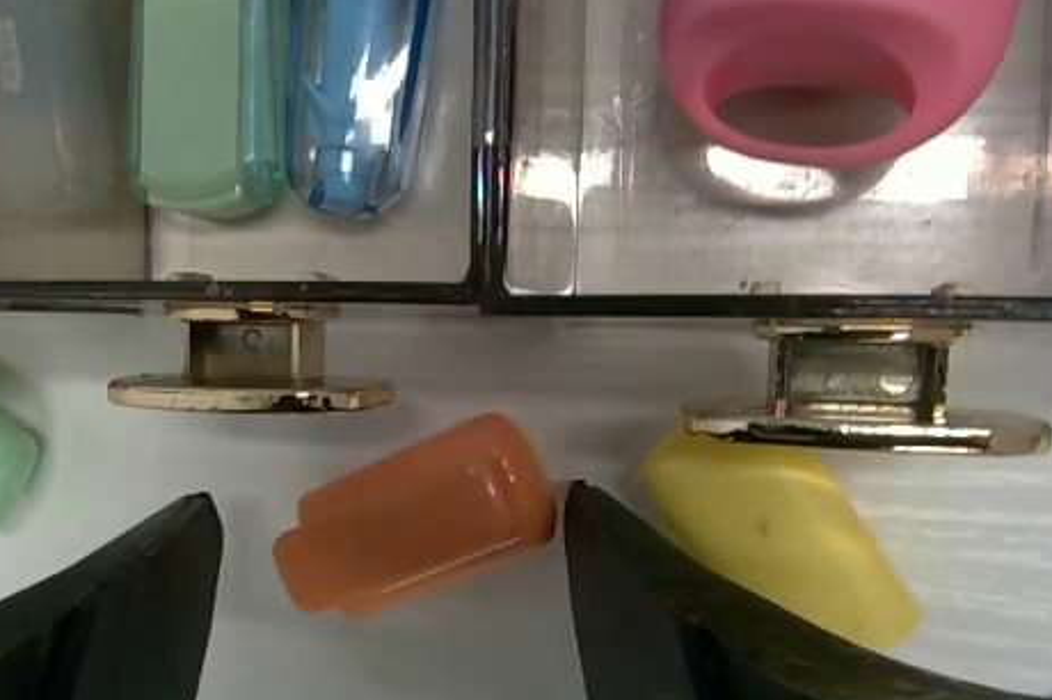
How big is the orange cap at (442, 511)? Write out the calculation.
Real size ≈ 4.7 cm
Edge pixels: (285, 580), (543, 467)
Size in the image = √((543 − 285)² + (580 − 467)²) = 282 px
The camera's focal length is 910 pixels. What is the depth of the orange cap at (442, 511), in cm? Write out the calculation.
Distance from the camera = focal length × real size ÷ size in the image = 910 × 4.7 ÷ 282 = 15.2 cm
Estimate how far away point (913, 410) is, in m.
0.10
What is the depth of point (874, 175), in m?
0.14
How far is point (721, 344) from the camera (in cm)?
14.7
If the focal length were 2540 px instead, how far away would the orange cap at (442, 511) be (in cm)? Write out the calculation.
Distance from the camera = focal length × real size ÷ size in the image = 2540 × 4.7 ÷ 282 = 42.3 cm
